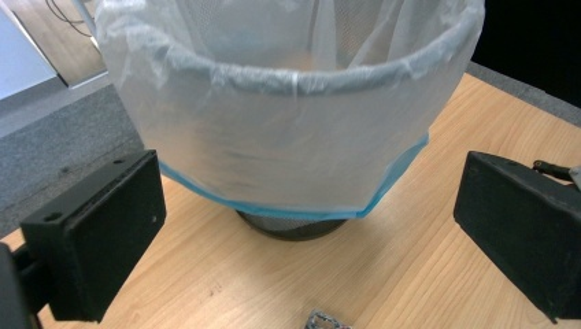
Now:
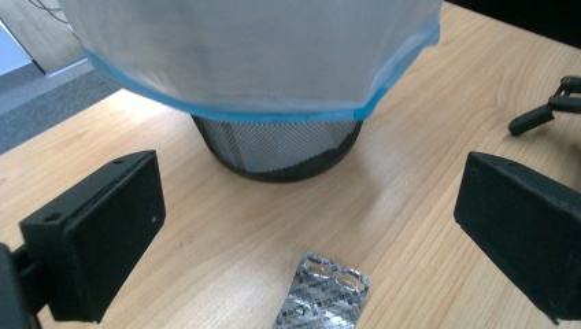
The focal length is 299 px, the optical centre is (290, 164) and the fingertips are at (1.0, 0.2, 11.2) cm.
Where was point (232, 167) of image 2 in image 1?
[253, 225]
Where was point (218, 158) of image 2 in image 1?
[242, 216]
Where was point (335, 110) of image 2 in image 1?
[340, 212]
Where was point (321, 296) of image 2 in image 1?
out of view
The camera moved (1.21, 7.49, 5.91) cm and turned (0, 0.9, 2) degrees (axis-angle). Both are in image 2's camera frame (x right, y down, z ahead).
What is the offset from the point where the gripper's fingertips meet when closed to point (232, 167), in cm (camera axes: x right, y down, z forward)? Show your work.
In image 1: (253, 225)
Lens distortion: small
Corrected for the turn = (253, 225) rotated by (0, -0.9, -2) degrees = (250, 226)
Shift in y = 226 − 167 = 59 px
Pixels from centre = 226 − 164 = 62 px
Depth = (focal length × move down − pixels from centre × move ahead) / shift = (299 × 7.49 − 62 × 5.91) / 59 = (2239.51 − 366.42) / 59 = 1873.09 / 59 = 31.7 cm
Right of the camera = (x − centre x) × depth / focal length = (232 − 290) × 31.7 / 299 = -6.1 cm
Down from the camera = (y − centre y) × depth / focal length = (167 − 164) × 31.7 / 299 = 0.3 cm
Offset = (right, down, depth) − fingertips = (-6.1, 0.3, 31.7) − (1.0, 0.2, 11.2) = (-7.1, 0.1, 20.5) cm
Between the fingers? no
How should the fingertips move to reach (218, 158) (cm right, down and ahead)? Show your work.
In image 1: (242, 216)
Lens distortion: small
Corrected for the turn = (242, 216) rotated by (0, -0.9, -2) degrees = (239, 218)
Shift in y = 218 − 158 = 60 px
Pixels from centre = 218 − 164 = 54 px
Depth = (focal length × move down − pixels from centre × move ahead) / shift = (299 × 7.49 − 54 × 5.91) / 60 = (2239.51 − 319.14) / 60 = 1920.37 / 60 = 32.0 cm
Right of the camera = (x − centre x) × depth / focal length = (218 − 290) × 32.0 / 299 = -7.7 cm
Down from the camera = (y − centre y) × depth / focal length = (158 − 164) × 32.0 / 299 = -0.6 cm
Offset = (right, down, depth) − fingertips = (-7.7, -0.6, 32.0) − (1.0, 0.2, 11.2) = (-8.7, -0.8, 20.8) cm
Between the fingers? no
